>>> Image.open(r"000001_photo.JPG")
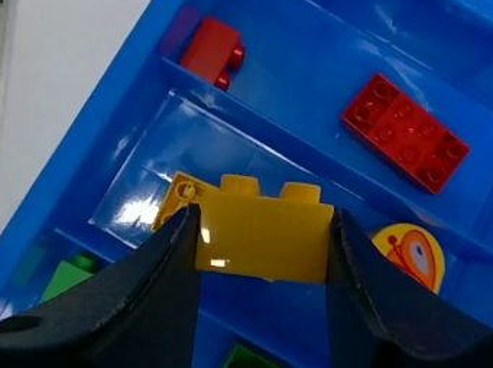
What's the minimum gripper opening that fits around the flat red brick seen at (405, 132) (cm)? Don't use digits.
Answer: three centimetres
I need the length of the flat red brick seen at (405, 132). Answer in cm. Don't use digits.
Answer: six centimetres
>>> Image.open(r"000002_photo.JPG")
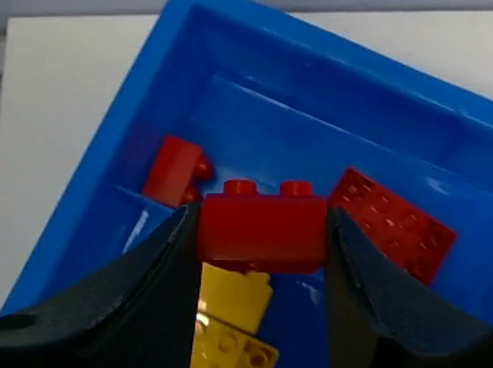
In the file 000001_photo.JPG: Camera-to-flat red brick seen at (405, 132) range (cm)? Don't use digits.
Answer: twenty-nine centimetres
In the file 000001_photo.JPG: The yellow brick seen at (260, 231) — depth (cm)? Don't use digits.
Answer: thirteen centimetres
